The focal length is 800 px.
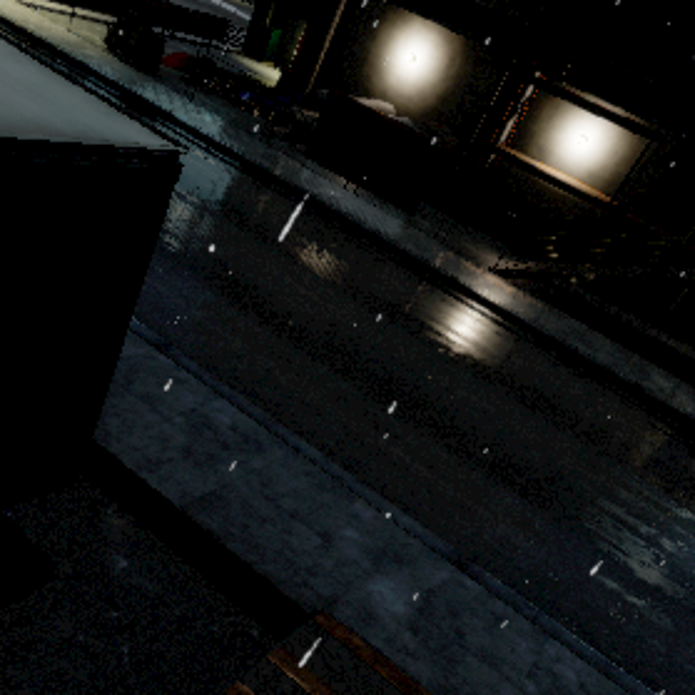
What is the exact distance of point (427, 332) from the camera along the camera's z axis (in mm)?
17926

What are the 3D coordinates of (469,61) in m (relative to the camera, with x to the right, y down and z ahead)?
(3.82, -9.59, 32.46)

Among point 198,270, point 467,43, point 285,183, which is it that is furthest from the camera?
point 467,43

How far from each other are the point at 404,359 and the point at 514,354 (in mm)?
4161

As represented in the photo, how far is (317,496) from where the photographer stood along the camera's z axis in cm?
961

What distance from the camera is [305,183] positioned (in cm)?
2408

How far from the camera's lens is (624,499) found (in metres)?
14.5

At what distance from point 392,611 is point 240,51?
39799 mm

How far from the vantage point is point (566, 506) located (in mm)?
13228

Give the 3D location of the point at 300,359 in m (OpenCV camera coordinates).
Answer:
(-0.85, 0.27, 13.74)

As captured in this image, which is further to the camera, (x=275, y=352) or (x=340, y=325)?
(x=340, y=325)

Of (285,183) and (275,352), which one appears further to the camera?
(285,183)

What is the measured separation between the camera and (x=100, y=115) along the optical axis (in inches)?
222

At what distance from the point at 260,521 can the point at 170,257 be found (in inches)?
313

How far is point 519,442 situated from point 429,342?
11.3ft

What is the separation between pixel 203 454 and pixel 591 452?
902 centimetres

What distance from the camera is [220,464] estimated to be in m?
9.27

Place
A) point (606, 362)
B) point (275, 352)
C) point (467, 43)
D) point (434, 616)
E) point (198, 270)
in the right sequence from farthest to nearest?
point (467, 43)
point (606, 362)
point (198, 270)
point (275, 352)
point (434, 616)

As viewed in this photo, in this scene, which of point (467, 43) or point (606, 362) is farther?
point (467, 43)

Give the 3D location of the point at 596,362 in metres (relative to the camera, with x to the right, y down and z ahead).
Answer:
(5.54, 0.58, 20.34)

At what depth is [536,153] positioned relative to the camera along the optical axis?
31826 millimetres

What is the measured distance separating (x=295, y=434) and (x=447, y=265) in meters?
12.7

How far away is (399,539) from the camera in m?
9.60
